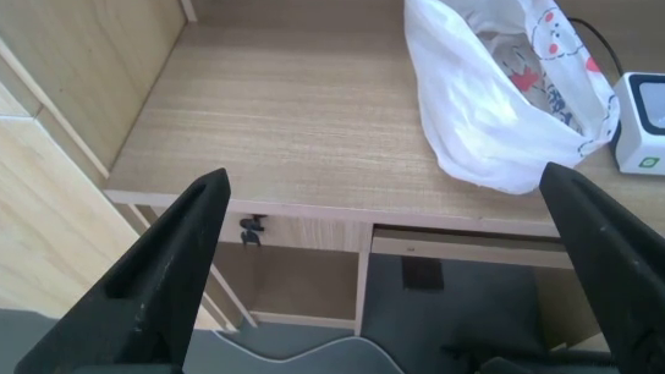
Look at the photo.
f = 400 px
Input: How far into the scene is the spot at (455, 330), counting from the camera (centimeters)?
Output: 106.5 centimeters
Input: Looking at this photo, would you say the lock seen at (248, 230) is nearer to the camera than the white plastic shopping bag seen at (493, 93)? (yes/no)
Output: No
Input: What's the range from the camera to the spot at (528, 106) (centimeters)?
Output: 36.7 centimeters
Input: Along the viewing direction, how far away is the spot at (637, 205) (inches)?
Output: 18.0 inches
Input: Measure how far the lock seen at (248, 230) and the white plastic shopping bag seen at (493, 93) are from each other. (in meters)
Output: 0.320 meters
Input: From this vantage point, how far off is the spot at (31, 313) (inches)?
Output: 44.5 inches
